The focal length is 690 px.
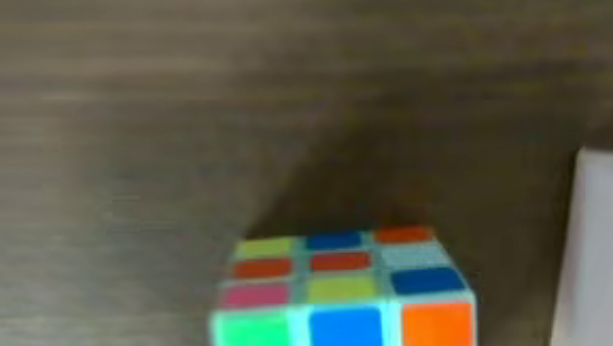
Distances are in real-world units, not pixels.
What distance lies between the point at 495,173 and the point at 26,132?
13.6 cm

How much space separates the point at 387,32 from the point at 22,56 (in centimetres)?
10.3

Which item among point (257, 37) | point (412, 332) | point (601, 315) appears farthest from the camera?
point (257, 37)

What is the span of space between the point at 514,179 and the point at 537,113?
0.78 inches

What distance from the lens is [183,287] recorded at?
207 millimetres

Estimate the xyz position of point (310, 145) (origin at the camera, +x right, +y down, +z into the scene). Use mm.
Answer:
(1, -8, 200)

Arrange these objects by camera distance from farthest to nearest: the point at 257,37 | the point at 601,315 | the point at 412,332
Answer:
1. the point at 257,37
2. the point at 601,315
3. the point at 412,332

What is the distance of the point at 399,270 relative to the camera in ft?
0.54

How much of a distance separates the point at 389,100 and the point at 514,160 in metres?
0.04

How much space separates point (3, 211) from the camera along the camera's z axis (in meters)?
0.20

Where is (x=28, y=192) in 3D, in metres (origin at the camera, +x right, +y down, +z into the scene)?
(-0.081, 0.006, 0.203)

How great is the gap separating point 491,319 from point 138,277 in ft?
0.35

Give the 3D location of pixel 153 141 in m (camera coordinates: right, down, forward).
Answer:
(-0.044, -0.009, 0.200)

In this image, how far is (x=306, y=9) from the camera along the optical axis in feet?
0.64

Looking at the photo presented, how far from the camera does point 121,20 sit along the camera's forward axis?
0.20 meters

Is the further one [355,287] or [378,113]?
[378,113]

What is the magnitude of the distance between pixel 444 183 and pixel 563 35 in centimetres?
5.3

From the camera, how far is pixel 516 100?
0.20 metres

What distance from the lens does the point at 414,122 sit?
19.8 centimetres

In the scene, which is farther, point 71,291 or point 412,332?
point 71,291

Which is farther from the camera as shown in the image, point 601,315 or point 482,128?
point 482,128

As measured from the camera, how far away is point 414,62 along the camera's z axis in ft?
0.64

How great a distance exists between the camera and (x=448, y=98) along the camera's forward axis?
0.646ft
